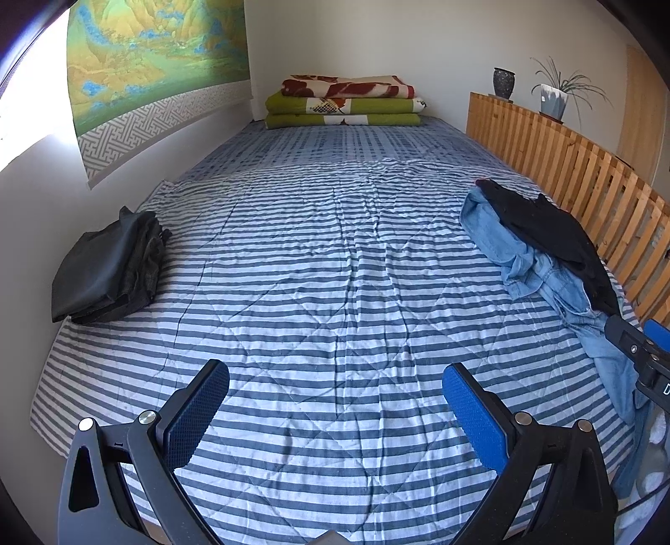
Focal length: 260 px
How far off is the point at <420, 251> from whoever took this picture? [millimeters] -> Close to 434 mm.
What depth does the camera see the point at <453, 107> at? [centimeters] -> Depth: 138.8 cm.
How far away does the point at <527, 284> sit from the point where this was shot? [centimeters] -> Looks like 35.3 cm.
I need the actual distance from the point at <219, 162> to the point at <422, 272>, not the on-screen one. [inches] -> About 36.5 in.
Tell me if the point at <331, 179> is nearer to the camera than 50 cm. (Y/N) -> N
